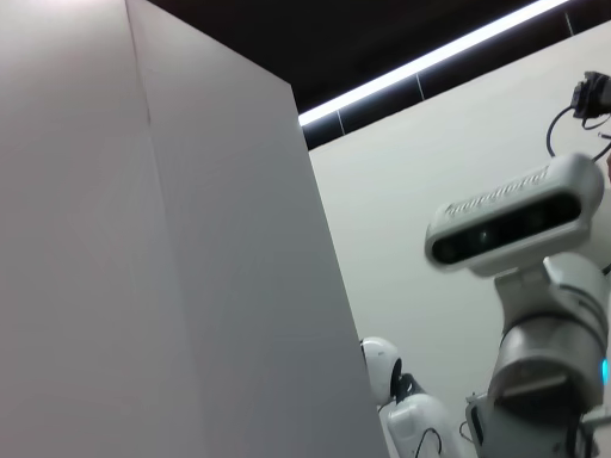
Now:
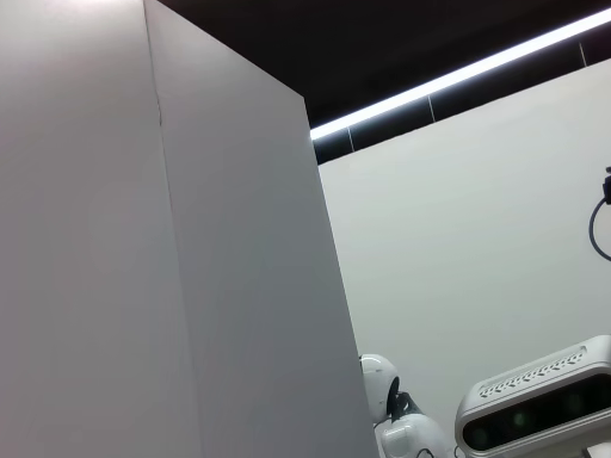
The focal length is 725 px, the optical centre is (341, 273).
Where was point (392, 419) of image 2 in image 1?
[396, 400]
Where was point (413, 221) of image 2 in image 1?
[407, 201]
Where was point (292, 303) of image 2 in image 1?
[291, 292]
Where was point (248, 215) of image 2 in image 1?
[242, 206]
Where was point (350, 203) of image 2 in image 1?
[343, 186]
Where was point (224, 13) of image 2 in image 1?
[207, 1]
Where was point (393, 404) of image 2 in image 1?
[396, 386]
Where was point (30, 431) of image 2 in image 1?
[38, 436]
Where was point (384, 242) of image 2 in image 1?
[380, 224]
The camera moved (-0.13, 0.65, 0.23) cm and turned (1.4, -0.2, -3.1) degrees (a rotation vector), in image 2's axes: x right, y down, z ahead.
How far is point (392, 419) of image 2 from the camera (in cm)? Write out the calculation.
Match in image 1: (396, 400)
Lens distortion: small
With the camera's turn undone = (396, 400) rotated by (-1.4, 0.2, 3.1) degrees = (391, 421)
Disparity in y = 421 − 419 = 2 px, too small to triangulate
Depth ≈ 227.6 cm
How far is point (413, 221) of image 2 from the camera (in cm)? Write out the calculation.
Match in image 1: (407, 201)
Lens distortion: small
With the camera's turn undone = (407, 201) rotated by (-1.4, 0.2, 3.1) degrees = (413, 223)
Disparity in y = 223 − 221 = 2 px, too small to triangulate
Depth ≈ 293.4 cm
